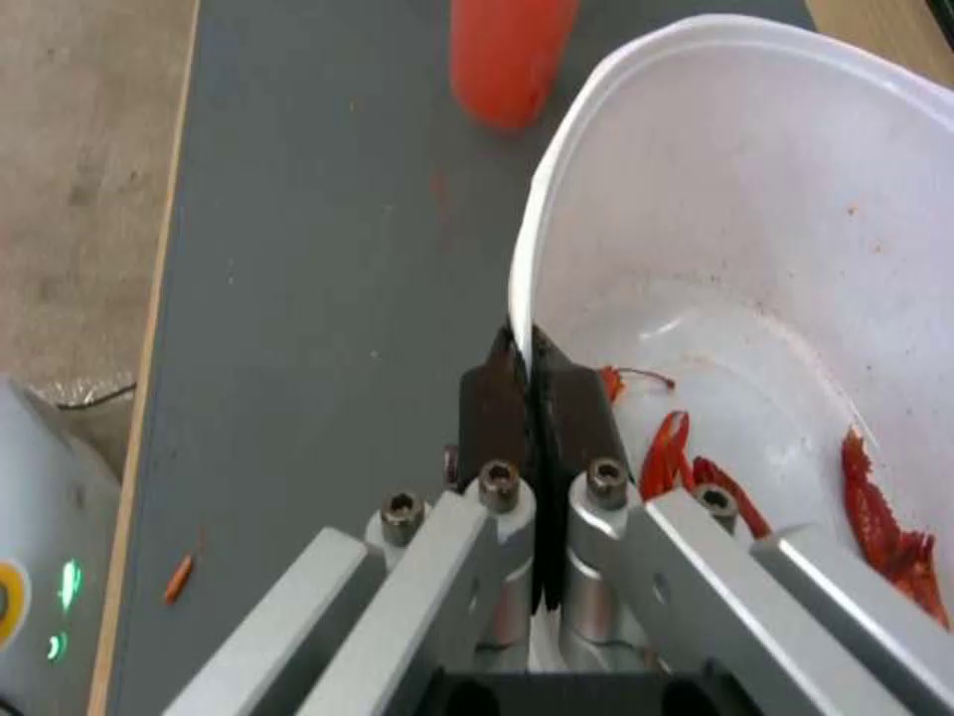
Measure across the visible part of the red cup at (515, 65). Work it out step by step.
Physical span ≈ 5.6 cm
Opposite edges: (450, 65), (557, 65)
Span in the image = 557 - 450 = 107 px
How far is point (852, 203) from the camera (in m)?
0.190
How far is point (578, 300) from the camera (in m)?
0.213
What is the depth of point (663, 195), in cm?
20.3
